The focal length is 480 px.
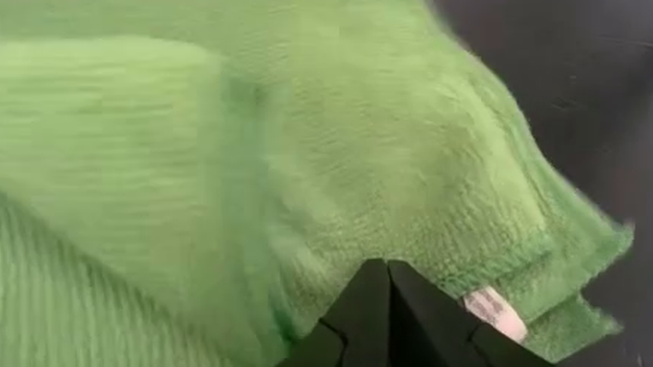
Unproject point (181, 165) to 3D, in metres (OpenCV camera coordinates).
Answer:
(-0.033, -0.004, 0.112)

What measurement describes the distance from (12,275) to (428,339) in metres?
0.09

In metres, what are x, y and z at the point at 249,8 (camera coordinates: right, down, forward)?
(-0.022, -0.050, 0.140)

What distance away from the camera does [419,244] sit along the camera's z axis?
115 mm

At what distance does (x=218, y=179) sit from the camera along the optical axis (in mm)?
113

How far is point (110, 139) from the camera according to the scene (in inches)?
4.34

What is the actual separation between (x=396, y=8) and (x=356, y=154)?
52 millimetres

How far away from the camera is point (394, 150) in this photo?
12.4 cm

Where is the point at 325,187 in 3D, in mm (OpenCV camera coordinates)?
(0, 1, 119)

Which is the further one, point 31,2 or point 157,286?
point 31,2

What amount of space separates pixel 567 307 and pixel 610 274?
15mm

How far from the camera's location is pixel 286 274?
0.11 metres

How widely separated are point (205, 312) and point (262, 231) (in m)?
0.02

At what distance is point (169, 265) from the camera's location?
0.10 metres

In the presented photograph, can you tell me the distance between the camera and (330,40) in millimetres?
138

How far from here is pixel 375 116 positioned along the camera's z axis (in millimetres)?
128

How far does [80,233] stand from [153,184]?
1.8 cm

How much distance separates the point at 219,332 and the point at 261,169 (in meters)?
0.04

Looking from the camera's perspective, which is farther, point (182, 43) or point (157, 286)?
point (182, 43)

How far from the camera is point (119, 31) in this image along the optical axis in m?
0.13
